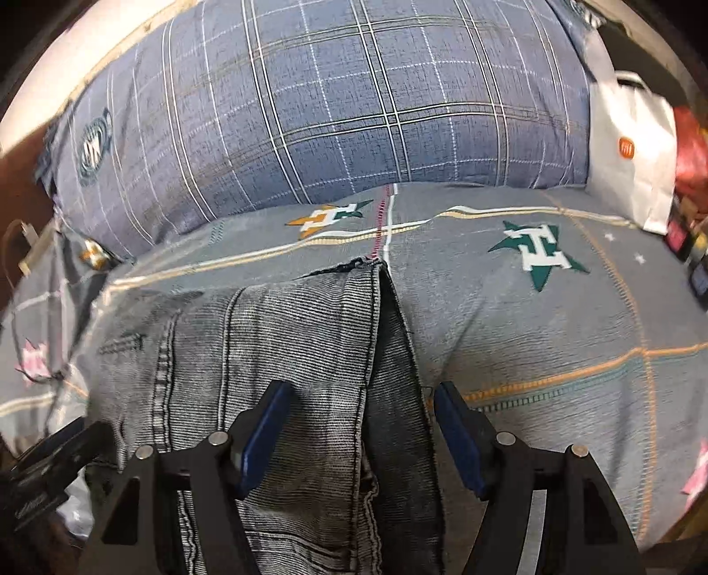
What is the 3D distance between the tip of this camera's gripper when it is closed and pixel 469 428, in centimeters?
6.2

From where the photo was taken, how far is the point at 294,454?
0.328 feet

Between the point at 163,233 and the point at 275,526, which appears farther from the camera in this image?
the point at 163,233

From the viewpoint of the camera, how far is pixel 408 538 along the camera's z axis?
86mm

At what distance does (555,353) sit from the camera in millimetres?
169

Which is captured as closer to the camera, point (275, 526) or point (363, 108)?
point (275, 526)

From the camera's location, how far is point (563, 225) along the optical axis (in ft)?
0.877

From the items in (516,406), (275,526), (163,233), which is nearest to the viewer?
(275,526)

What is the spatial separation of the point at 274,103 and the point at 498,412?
41.2cm

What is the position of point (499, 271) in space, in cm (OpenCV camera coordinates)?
(13.0, -3.0, 22.4)

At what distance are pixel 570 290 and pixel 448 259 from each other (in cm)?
12.7

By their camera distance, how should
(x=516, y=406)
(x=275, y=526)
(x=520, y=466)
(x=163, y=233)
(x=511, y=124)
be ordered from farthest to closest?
(x=163, y=233)
(x=511, y=124)
(x=516, y=406)
(x=275, y=526)
(x=520, y=466)

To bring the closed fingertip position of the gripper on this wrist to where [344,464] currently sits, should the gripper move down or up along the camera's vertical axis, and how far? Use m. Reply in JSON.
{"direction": "down", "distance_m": 0.028}

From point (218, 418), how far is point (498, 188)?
1.401 feet

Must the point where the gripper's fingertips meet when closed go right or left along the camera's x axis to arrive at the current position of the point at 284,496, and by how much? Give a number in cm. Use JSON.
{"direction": "left", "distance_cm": 3.0}

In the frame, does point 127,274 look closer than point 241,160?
No

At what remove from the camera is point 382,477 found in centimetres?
10.0

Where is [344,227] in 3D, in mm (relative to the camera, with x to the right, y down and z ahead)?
(-13, -93, 322)

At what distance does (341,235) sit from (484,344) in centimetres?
20.0

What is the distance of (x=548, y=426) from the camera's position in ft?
0.467

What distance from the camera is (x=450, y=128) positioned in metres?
0.295

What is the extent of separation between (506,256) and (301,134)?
29.2cm

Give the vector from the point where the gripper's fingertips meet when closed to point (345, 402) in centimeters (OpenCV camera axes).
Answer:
(-0.5, 0.4, -1.9)

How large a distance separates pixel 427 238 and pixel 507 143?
21.1cm

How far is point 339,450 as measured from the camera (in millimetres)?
101

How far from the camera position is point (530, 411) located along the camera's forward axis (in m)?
0.151

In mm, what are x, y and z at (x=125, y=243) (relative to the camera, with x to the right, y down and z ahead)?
(-455, -119, 391)
